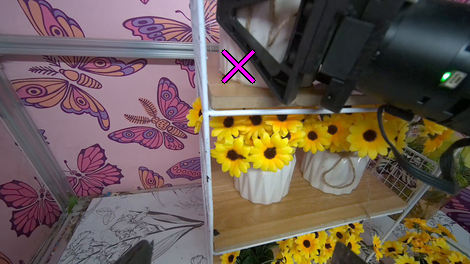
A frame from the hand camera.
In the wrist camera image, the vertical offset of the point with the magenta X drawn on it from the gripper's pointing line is 7.8 cm up.
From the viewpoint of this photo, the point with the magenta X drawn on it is 14.4 cm away.
